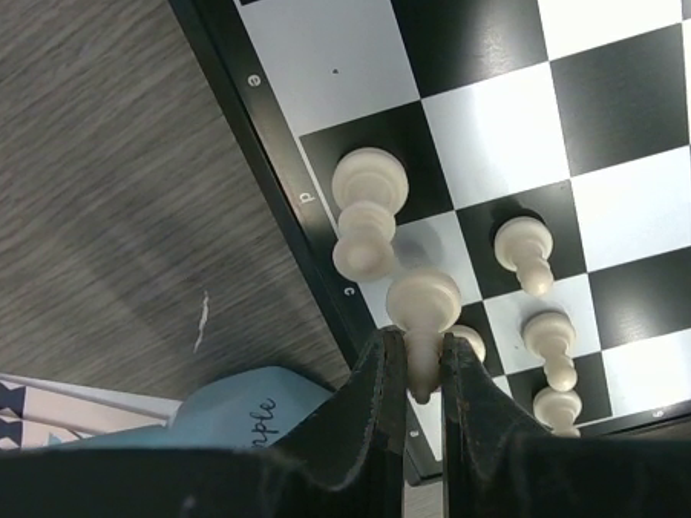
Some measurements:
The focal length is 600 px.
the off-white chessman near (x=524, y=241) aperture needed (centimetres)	1.4
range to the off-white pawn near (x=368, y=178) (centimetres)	14.4
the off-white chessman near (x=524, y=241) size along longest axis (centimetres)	2.0
